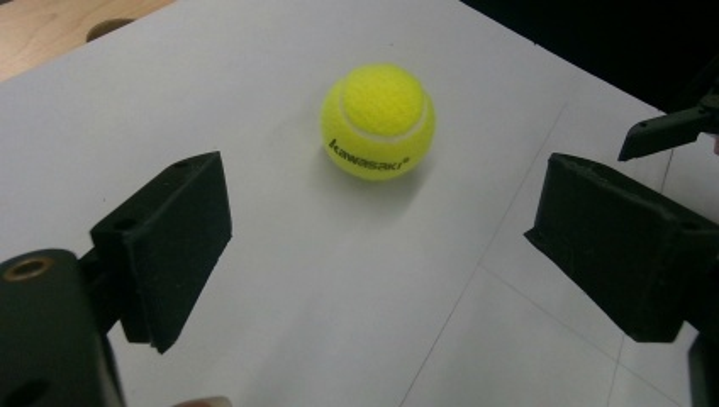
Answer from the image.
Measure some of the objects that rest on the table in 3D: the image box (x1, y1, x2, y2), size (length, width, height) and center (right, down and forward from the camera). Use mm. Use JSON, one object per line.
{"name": "yellow tennis ball", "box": [320, 64, 436, 181], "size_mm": [61, 47, 65], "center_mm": [7, -37, 214]}

